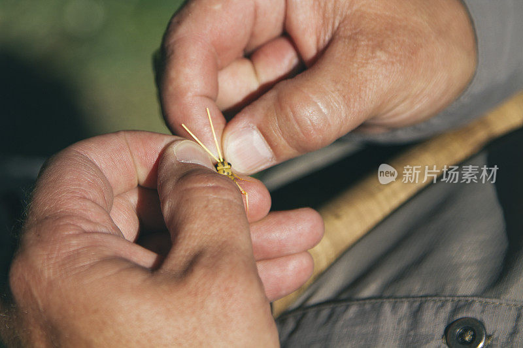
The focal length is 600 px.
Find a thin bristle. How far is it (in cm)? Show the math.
Position in the image: (214, 136)
Edges: (206, 108), (221, 161)
Apparent span = √((221 − 206)² + (161 − 108)²) = 55 px
Real span ≈ 1.7 cm
Depth = focal length × real span ÷ apparent span = 600 × 1.7 ÷ 55 = 18.5 cm
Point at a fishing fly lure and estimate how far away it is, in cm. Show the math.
Position in the image: (221, 161)
Edges: (182, 123), (248, 209)
Apparent span = √((248 − 182)² + (209 − 123)²) = 108 px
Real span ≈ 3.3 cm
Depth = focal length × real span ÷ apparent span = 600 × 3.3 ÷ 108 = 18.3 cm
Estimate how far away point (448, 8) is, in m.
0.196
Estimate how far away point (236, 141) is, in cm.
18.3
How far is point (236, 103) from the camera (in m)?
0.214
